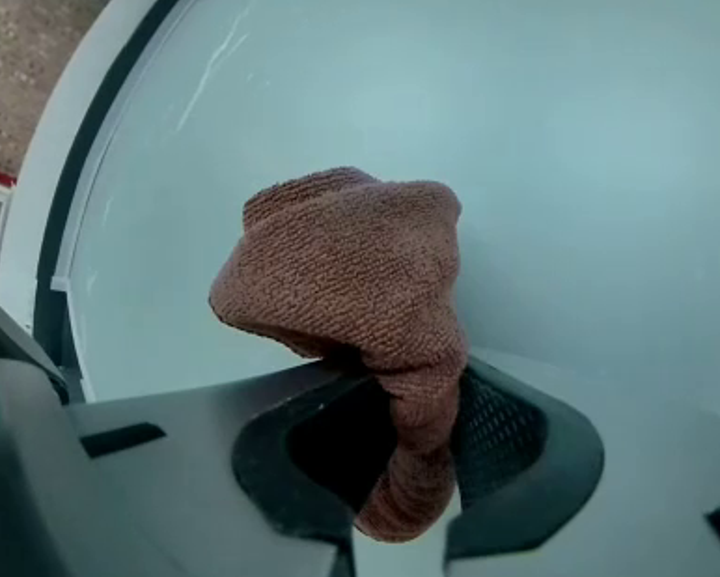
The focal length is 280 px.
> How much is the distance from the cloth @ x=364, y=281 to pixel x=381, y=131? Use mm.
119 mm.
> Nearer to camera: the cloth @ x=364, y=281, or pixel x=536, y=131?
The cloth @ x=364, y=281.
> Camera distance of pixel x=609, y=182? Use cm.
8.2 cm.
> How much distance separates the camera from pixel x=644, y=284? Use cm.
7.6 cm.
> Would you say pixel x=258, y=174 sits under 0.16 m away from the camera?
No.
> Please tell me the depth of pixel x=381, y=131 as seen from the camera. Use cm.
14.8 cm.
